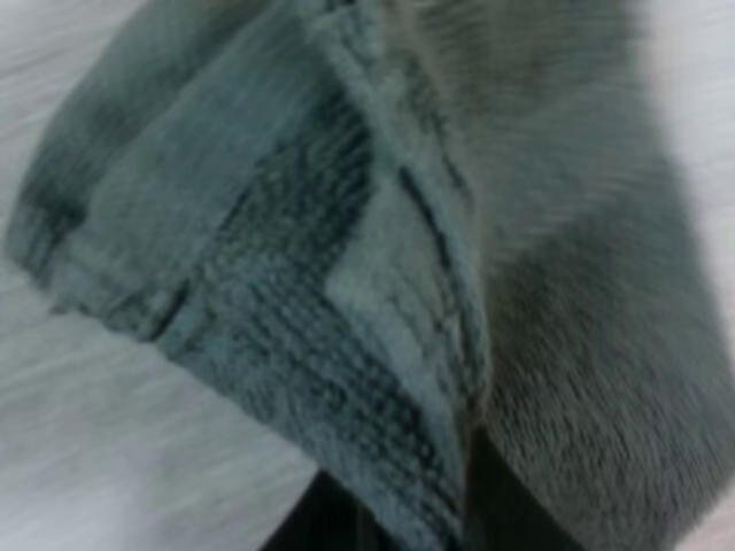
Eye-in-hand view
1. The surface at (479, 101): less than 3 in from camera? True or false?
false
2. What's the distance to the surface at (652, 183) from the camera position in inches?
5.9
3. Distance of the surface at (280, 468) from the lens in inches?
5.5
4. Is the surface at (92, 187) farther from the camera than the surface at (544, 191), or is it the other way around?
surface at (544, 191)
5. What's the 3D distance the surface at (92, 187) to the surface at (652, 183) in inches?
4.4
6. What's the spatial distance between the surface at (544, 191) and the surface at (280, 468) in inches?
3.1
